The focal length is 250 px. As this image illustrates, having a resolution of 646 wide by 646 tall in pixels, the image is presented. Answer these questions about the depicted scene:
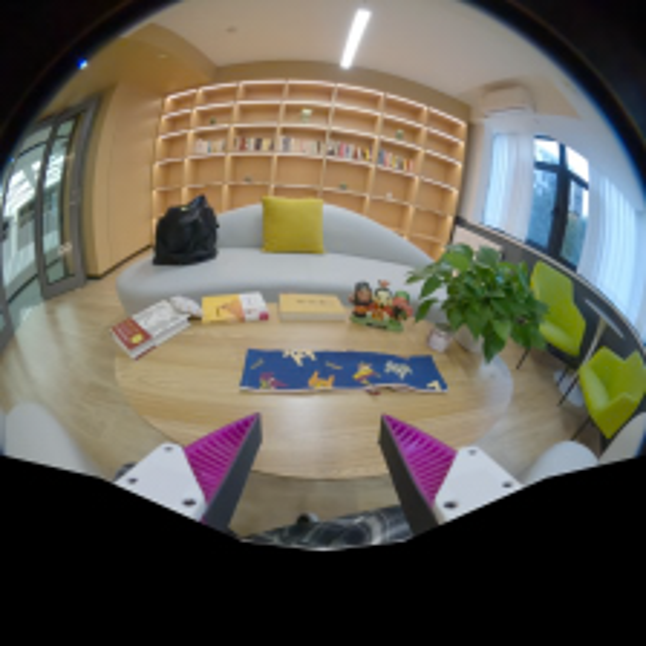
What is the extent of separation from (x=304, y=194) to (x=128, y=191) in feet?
6.99

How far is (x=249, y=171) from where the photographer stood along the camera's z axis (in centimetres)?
255.7

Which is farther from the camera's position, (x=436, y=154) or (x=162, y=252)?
(x=436, y=154)

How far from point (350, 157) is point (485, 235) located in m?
1.83

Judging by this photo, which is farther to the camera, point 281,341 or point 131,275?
point 131,275

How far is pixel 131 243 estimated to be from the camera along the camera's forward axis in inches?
85.10

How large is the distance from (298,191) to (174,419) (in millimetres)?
2908

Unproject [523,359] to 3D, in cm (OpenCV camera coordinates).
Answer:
(164.4, 30.5, 155.9)

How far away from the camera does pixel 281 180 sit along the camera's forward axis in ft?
8.66

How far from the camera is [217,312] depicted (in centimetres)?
69.9

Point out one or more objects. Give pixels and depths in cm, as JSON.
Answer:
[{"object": "pale wooden worktop", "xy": [174, 390], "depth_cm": 44.6}]

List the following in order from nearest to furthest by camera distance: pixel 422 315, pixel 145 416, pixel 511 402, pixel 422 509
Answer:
pixel 422 509 → pixel 145 416 → pixel 422 315 → pixel 511 402

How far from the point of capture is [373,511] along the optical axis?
0.31 metres

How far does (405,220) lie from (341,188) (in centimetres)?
92.2

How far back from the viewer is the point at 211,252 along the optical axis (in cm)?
126.9

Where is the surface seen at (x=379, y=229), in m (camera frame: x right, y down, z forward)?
(0.403, -0.668, 1.706)

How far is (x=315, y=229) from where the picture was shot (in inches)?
60.87

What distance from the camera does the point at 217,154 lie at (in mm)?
2276
